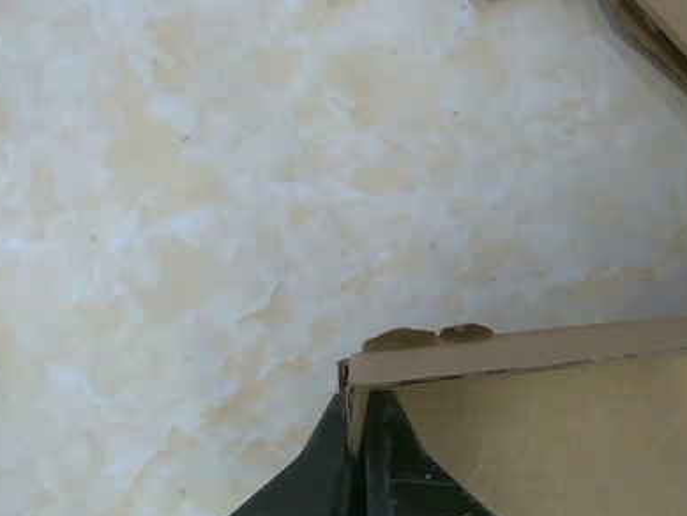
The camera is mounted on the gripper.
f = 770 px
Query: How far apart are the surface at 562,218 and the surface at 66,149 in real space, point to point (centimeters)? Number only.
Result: 23.8
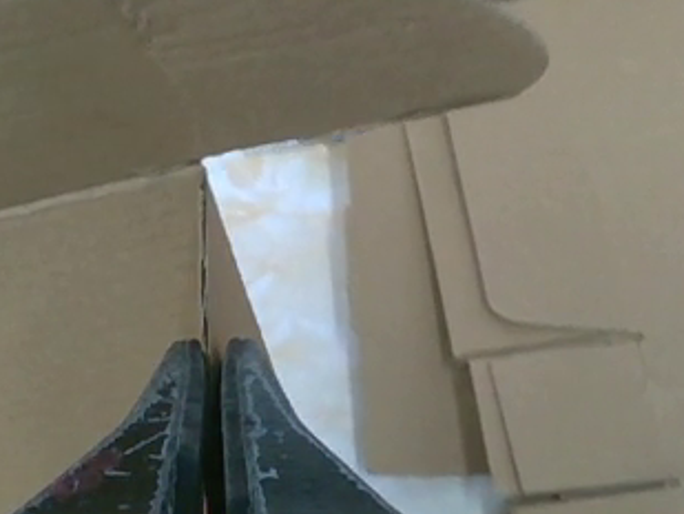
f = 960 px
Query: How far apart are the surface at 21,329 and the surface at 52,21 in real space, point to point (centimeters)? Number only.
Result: 7.1
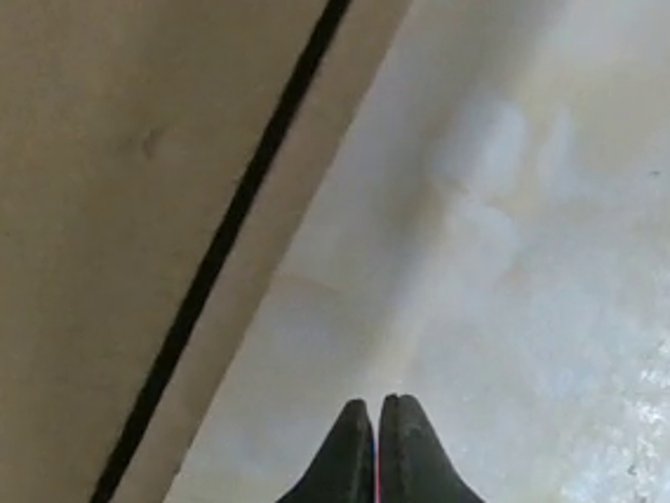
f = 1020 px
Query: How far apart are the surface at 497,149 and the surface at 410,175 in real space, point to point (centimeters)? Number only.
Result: 1.4
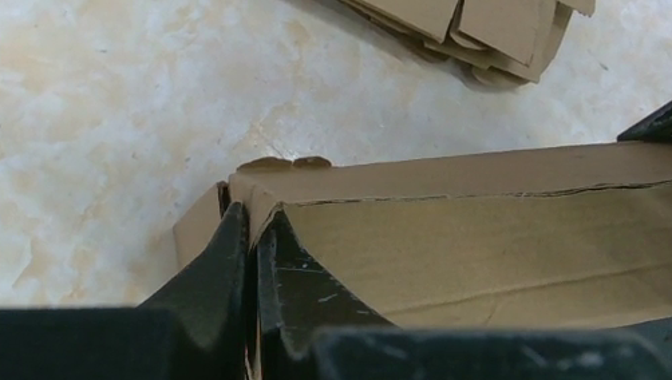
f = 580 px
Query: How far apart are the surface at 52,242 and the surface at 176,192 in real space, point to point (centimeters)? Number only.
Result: 7.5
